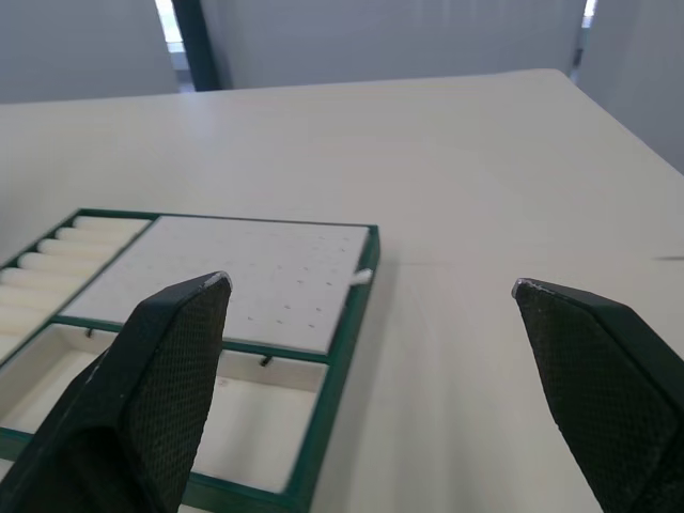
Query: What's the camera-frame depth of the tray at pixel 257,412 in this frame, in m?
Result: 0.168 m from the camera.
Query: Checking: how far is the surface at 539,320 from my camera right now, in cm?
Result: Around 9.1 cm.
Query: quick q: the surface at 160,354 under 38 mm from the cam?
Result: no
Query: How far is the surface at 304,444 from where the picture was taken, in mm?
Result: The surface at 304,444 sits about 144 mm away.
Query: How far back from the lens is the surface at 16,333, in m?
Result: 0.193 m, roughly.
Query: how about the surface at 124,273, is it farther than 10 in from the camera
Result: no
